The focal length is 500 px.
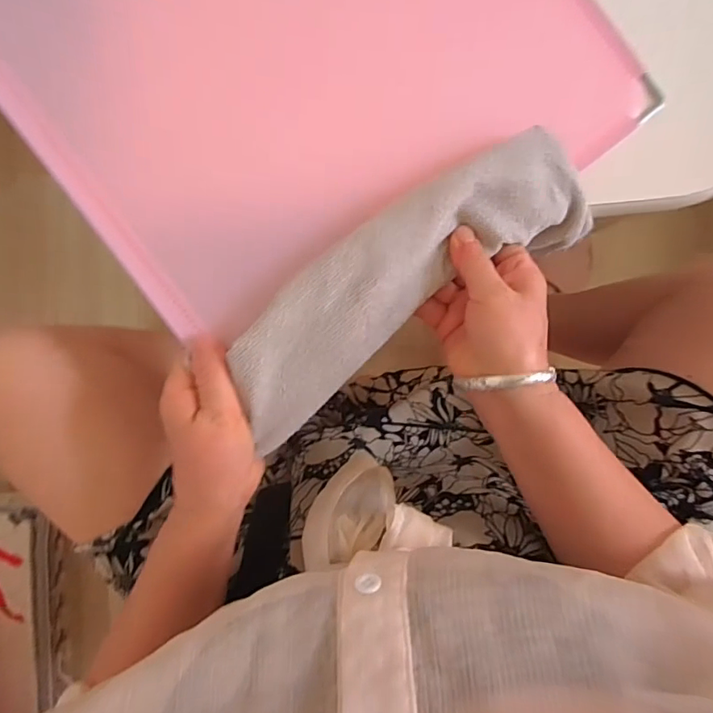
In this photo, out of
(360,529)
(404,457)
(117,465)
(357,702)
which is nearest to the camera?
(357,702)

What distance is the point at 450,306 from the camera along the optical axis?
326mm

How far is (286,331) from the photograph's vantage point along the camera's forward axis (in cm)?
29.2

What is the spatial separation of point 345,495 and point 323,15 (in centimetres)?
37.2

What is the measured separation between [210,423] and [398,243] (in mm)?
151

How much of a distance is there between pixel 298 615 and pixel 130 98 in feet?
1.131

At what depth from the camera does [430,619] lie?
18.9 cm

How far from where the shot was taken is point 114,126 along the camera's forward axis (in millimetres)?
332

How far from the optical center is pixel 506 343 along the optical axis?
27.8 cm

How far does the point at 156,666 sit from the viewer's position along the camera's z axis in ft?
0.612

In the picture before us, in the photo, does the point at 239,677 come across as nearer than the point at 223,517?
Yes

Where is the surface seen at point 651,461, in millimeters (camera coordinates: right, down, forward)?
(219, 78, 369)

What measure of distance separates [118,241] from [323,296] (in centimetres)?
13.0

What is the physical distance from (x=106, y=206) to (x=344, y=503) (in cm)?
24.4

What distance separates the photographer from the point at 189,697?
18.1 centimetres

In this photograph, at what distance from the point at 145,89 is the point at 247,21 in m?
0.102

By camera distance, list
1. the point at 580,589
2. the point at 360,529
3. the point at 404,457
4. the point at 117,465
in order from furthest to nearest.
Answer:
the point at 404,457
the point at 117,465
the point at 360,529
the point at 580,589

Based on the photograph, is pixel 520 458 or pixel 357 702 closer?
pixel 357 702

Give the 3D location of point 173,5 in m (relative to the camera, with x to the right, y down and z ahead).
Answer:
(-0.134, -0.258, 0.365)

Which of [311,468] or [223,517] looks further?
[311,468]

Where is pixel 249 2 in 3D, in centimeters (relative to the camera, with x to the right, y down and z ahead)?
(-8.2, -27.4, 38.4)

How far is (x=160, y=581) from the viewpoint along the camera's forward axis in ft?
0.966

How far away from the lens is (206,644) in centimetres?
19.2
